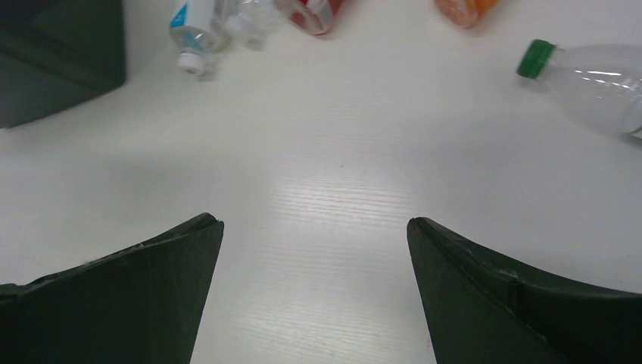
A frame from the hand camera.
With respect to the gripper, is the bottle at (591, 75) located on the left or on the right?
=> Right
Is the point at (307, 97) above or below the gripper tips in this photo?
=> Above
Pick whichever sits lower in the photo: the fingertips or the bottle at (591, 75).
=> The fingertips
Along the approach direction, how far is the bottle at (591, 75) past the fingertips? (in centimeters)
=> Roughly 19 centimetres
